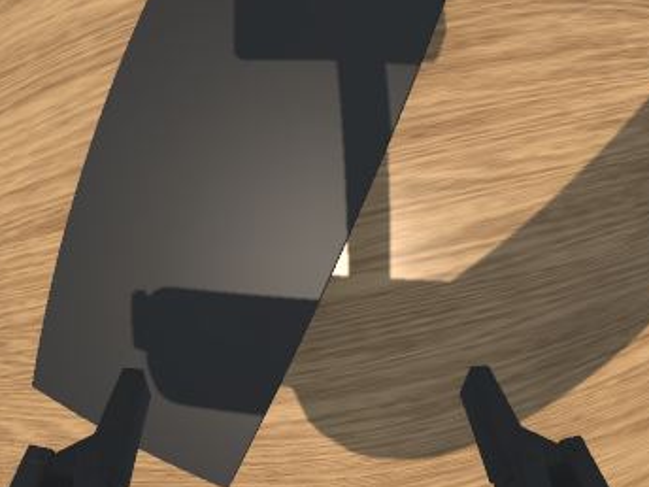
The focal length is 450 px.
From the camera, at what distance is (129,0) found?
16.1cm

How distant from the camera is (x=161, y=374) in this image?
6.59 inches

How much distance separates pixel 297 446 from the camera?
7.60 inches

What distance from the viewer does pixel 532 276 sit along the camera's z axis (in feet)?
0.578

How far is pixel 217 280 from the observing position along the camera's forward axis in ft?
0.523

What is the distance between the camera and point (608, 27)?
15.6 centimetres

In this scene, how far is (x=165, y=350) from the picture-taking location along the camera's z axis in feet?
0.542

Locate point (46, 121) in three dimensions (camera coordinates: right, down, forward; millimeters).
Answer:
(-127, -55, 171)

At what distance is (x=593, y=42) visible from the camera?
0.518ft

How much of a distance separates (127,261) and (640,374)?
24.7cm

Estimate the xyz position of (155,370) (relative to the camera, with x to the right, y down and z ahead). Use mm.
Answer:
(-68, 53, 167)
